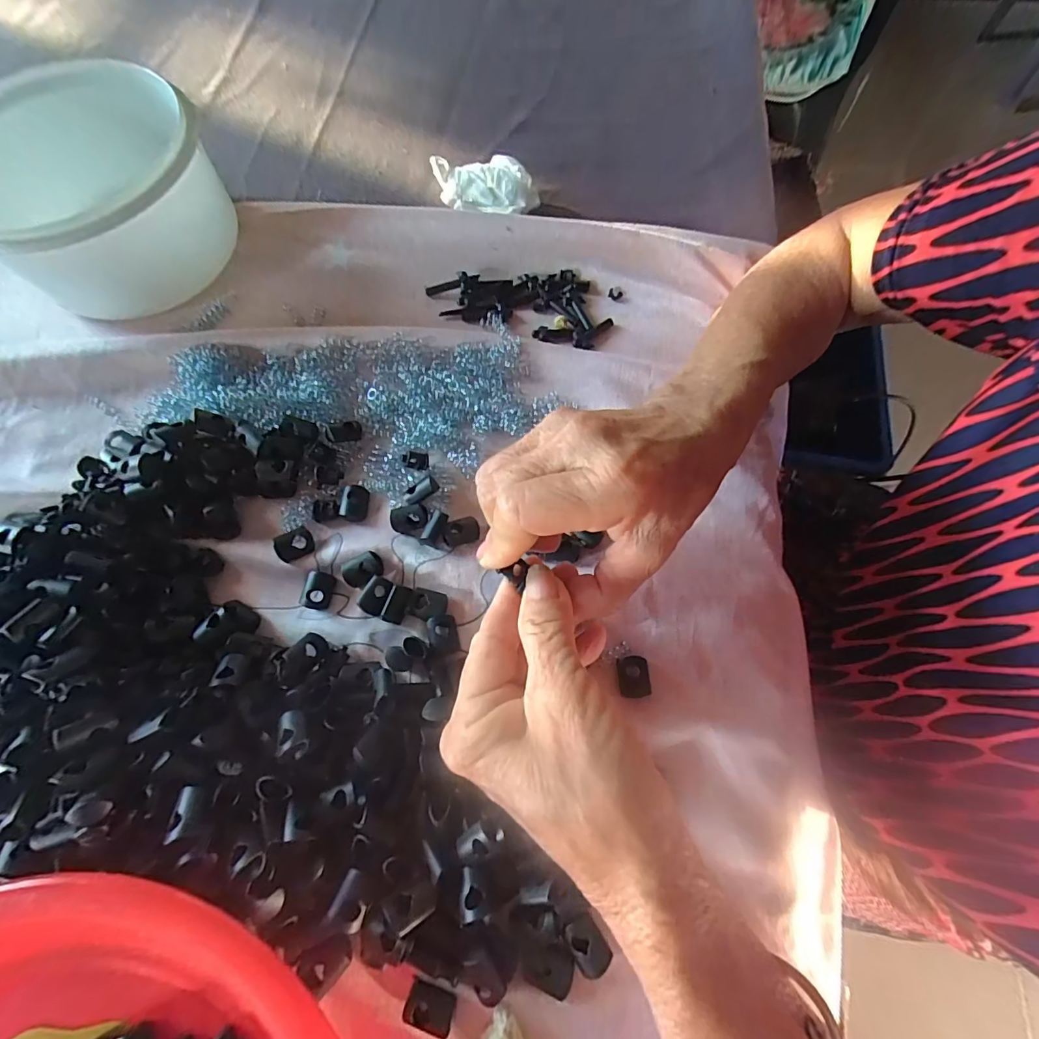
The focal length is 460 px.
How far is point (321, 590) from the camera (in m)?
0.24
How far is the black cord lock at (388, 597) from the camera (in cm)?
24.5
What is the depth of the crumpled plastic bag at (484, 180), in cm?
35.0
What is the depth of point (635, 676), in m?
0.23
